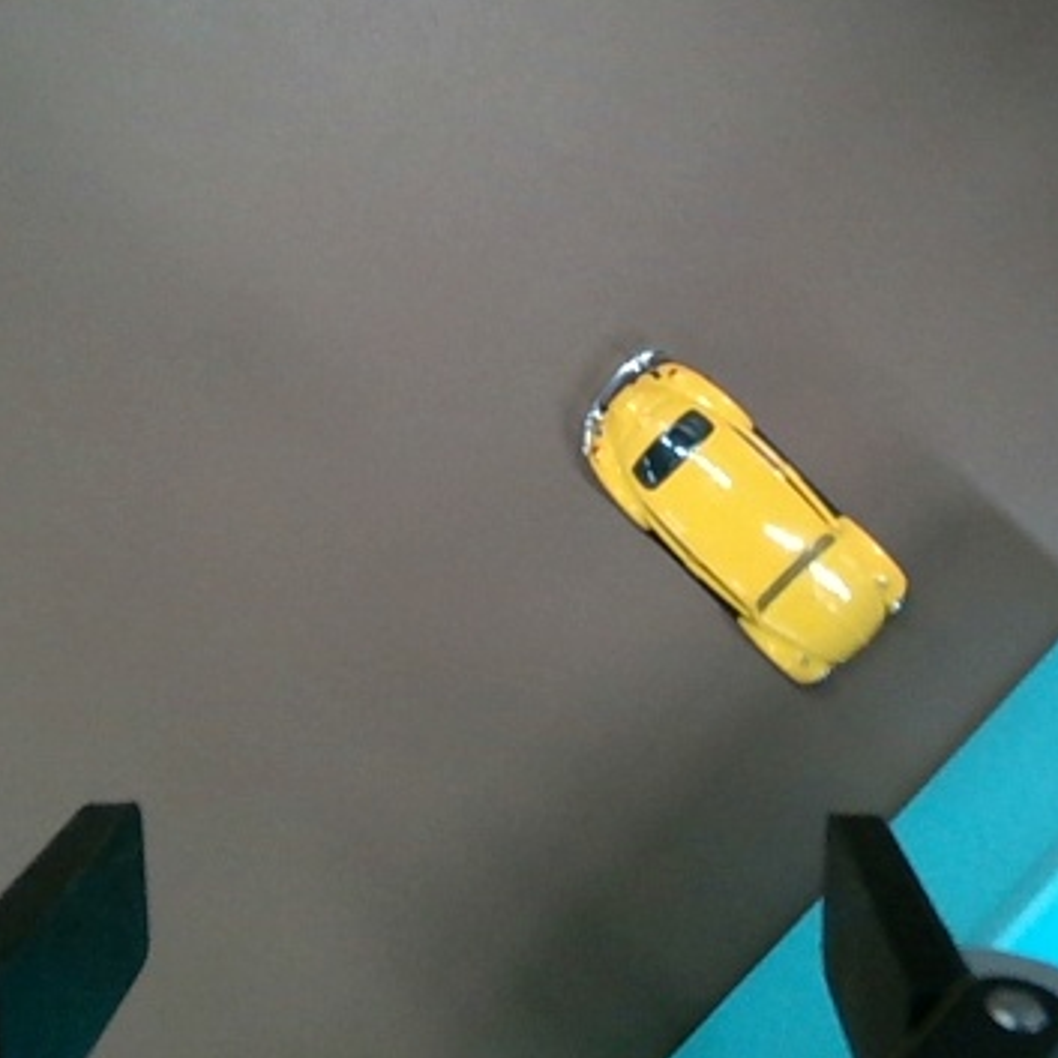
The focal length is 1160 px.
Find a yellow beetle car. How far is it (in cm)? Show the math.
Pixel: (672, 448)
Edge pixels: (606, 384), (864, 642)
Size in the image = sqrt((864 - 606)^2 + (642 - 384)^2) = 365 px
Physical size: about 11.0 cm
Distance = focal length * physical size / size in the image = 1160 * 11.0 / 365 = 35.0 cm
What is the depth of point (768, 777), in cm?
36.9
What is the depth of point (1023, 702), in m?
0.355
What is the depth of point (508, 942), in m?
0.369
